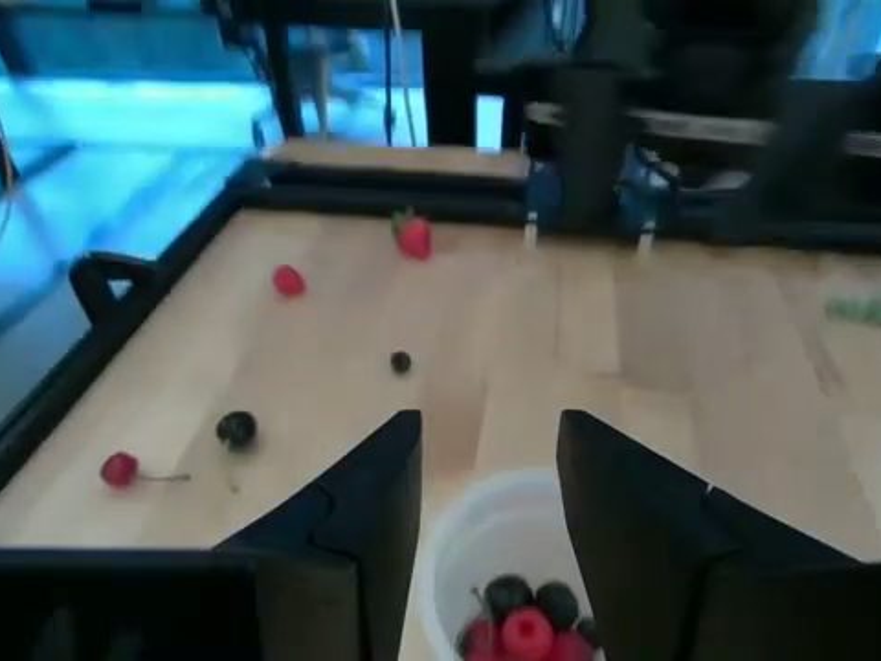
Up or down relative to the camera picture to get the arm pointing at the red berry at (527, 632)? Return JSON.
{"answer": "down"}
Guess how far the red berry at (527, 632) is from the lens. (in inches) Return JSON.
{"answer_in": 10.6}
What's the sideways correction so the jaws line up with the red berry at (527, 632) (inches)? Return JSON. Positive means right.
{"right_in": 1.2}
